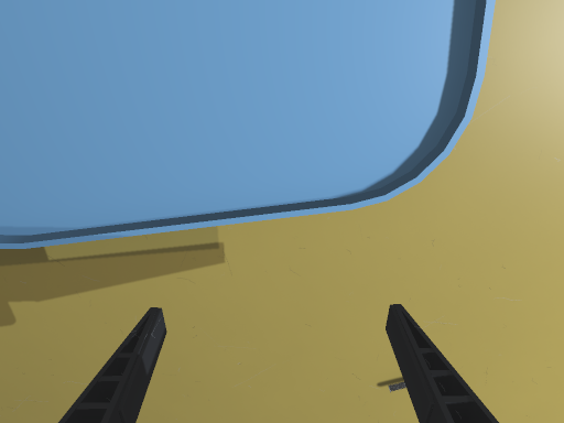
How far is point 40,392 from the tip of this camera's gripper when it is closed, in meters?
0.206

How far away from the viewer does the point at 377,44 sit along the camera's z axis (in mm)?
131

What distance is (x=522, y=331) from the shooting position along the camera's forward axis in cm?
21.3

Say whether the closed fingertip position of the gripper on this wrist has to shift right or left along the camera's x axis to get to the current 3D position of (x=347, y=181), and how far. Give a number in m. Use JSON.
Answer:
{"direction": "right", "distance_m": 0.031}

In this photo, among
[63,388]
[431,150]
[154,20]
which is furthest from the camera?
[63,388]

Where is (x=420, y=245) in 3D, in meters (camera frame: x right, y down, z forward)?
(0.070, 0.017, 0.180)

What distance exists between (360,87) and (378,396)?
205mm

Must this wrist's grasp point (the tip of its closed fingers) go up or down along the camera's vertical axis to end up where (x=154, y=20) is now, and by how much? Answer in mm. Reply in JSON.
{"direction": "up", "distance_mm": 106}

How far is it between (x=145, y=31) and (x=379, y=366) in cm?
22.1

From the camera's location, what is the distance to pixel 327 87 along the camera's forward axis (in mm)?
138

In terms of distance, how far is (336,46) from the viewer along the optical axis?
131 millimetres

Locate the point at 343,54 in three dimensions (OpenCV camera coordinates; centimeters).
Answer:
(2.3, -5.9, 13.3)

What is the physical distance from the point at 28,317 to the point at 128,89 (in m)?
0.149

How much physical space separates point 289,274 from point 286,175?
59 mm

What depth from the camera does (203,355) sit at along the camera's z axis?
0.713 ft

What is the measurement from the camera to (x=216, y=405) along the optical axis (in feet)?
0.797

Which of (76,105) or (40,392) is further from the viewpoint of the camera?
(40,392)

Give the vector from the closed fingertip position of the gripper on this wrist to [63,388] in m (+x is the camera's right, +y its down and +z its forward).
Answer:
(-0.140, 0.077, 0.104)

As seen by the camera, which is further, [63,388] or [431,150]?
[63,388]

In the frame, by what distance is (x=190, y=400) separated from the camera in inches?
9.42

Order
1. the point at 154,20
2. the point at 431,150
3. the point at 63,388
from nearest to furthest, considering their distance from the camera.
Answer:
the point at 154,20 < the point at 431,150 < the point at 63,388

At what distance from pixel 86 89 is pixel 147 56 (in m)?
0.028

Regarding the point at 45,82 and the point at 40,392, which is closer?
the point at 45,82

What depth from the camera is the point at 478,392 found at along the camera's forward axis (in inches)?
9.53

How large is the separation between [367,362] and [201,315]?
0.109 metres

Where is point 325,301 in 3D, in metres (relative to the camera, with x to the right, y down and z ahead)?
(0.024, 0.050, 0.198)

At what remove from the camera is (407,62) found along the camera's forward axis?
13.4 centimetres
